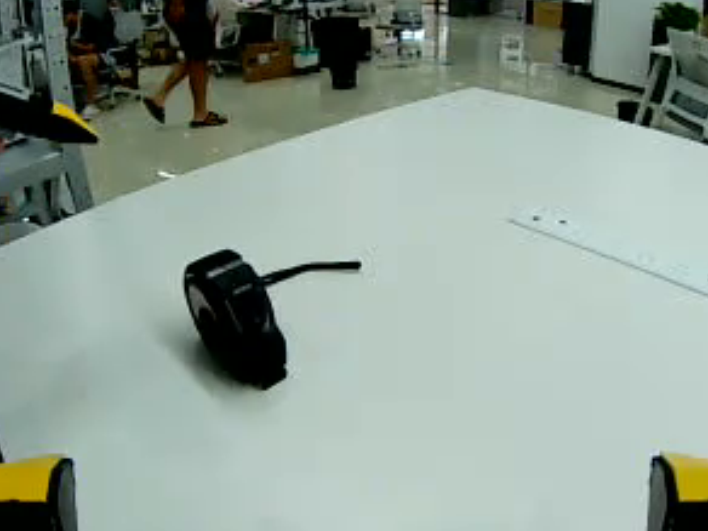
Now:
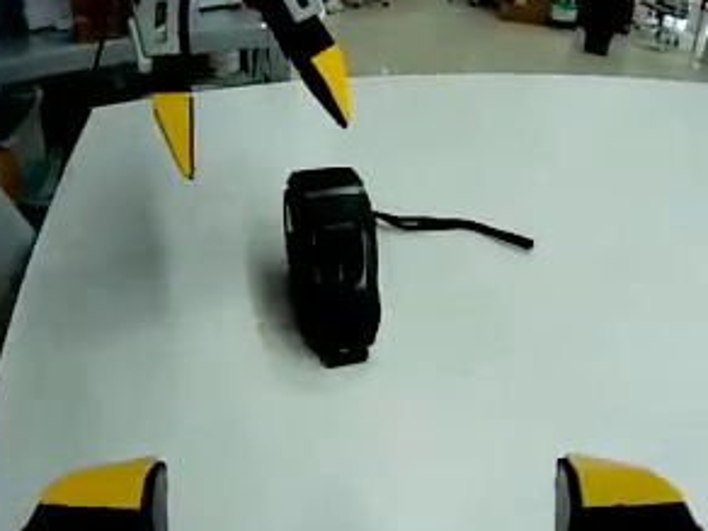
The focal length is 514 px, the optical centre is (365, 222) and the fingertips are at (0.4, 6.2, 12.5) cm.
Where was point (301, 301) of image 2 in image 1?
[227, 351]
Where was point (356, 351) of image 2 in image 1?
[278, 372]
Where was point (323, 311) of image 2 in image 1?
[248, 350]
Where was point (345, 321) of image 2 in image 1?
[265, 352]
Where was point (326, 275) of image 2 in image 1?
[245, 325]
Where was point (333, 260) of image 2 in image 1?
[247, 313]
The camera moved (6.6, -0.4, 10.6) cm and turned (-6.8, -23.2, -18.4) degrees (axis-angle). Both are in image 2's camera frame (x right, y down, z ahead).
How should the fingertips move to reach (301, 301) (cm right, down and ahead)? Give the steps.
In image 1: (227, 351)
Lens distortion: too large to triangulate
Depth by eye ≈ 27.7 cm
Right of the camera = (x - centre x) × depth / focal length = (301 - 365) × 27.7 / 514 = -3.4 cm
Down from the camera = (y - centre y) × depth / focal length = (301 - 222) × 27.7 / 514 = 4.3 cm
Offset = (right, down, depth) - fingertips = (-3.4, 4.3, 27.7) - (0.4, 6.2, 12.5) = (-3.8, -1.9, 15.2) cm
Would the fingertips close on that exact spot? no
